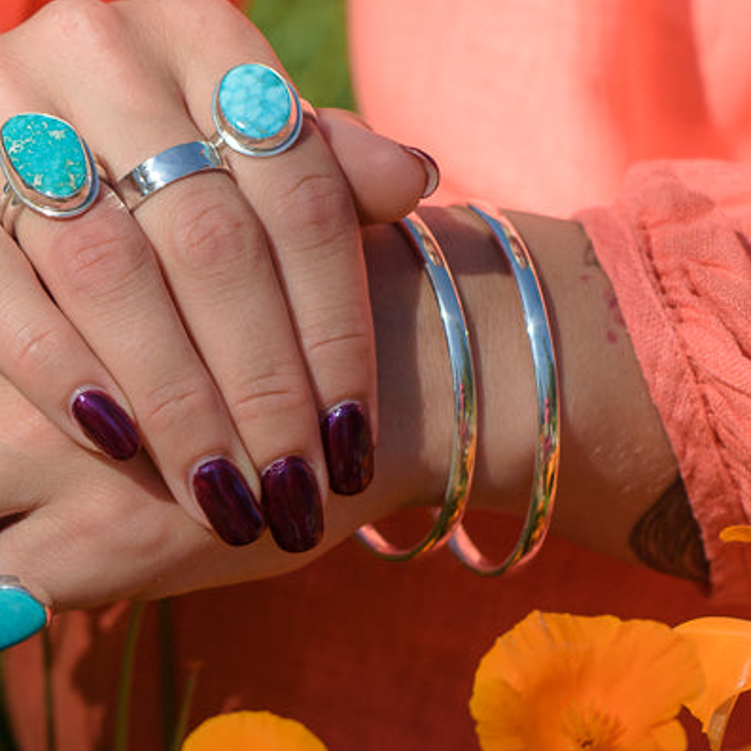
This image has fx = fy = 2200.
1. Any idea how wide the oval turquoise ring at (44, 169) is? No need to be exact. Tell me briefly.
Roughly 19 millimeters.
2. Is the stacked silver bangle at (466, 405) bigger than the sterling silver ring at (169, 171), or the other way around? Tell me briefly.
The stacked silver bangle is bigger in reality.
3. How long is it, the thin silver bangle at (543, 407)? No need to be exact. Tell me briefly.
I'd put the thin silver bangle at (543, 407) at 62 millimeters.
